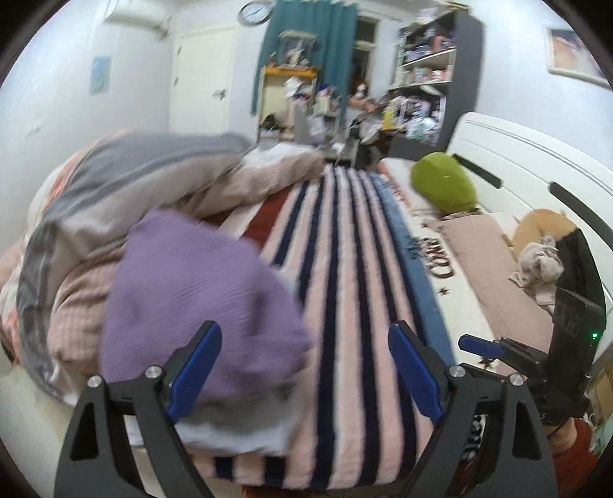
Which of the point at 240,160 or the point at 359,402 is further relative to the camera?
the point at 240,160

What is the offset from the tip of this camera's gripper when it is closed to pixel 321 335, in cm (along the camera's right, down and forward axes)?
(2.7, 10.6, 28.6)

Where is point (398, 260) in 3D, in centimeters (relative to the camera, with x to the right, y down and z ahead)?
(27.0, 0.2, 65.7)

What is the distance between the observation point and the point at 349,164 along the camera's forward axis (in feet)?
6.15

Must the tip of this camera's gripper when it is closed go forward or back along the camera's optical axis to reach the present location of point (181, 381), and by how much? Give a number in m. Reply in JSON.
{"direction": "back", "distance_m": 0.062}

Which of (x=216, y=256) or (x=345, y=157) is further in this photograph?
(x=345, y=157)

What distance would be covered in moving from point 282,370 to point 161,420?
0.581 feet

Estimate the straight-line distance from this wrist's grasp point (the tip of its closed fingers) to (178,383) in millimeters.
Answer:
79

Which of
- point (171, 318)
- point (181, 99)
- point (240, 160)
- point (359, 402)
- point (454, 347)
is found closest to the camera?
point (171, 318)

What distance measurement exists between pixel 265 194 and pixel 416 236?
0.57 meters

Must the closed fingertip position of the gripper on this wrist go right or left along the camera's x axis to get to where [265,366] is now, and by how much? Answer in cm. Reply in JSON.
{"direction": "left", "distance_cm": 3.8}

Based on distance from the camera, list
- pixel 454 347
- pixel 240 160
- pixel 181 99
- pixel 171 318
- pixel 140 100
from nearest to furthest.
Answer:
pixel 171 318 → pixel 454 347 → pixel 240 160 → pixel 140 100 → pixel 181 99

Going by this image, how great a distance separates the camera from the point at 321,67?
2112 mm

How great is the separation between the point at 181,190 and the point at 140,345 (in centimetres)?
42.1

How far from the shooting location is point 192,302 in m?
0.19

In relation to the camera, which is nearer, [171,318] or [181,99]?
[171,318]

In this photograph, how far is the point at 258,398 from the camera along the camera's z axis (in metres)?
0.24

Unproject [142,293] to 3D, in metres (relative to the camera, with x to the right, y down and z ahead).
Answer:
(-0.161, 0.033, 0.188)

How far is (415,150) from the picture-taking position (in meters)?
1.34

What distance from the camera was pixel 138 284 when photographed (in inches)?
7.60

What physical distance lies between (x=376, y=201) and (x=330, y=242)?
17.47 inches

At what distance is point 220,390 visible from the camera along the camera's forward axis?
0.571ft

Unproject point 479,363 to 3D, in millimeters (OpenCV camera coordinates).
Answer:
(384, 230, 377)

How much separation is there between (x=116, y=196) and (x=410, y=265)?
728 millimetres

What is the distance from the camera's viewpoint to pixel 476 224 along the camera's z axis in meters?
0.72

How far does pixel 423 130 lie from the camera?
1.31m

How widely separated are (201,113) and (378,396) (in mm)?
3513
